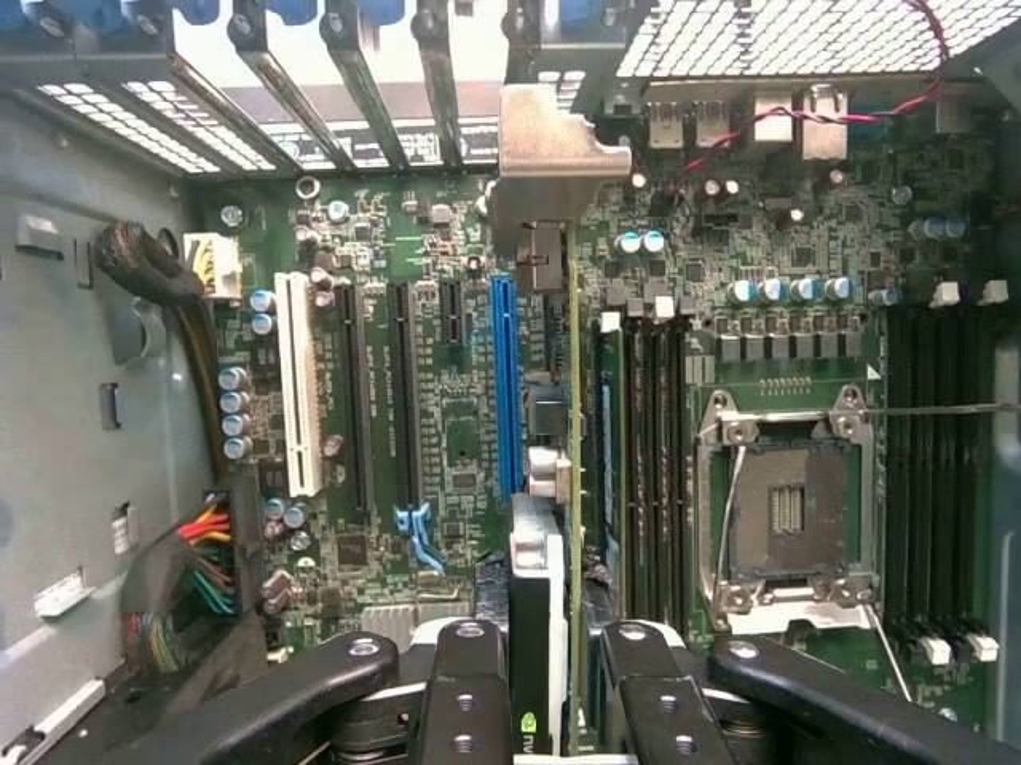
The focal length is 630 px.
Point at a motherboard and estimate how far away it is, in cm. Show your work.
Location: (782, 306)
Opposite edges: (223, 405), (988, 426)
Apparent size = √((988 − 223)² + (426 − 405)²) = 765 px
Real size ≈ 31.6 cm
Distance from the camera = focal length × real size ÷ apparent size = 630 × 31.6 ÷ 765 = 26.0 cm
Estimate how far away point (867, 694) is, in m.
0.088
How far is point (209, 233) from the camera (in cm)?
24.5
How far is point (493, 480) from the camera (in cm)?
25.9
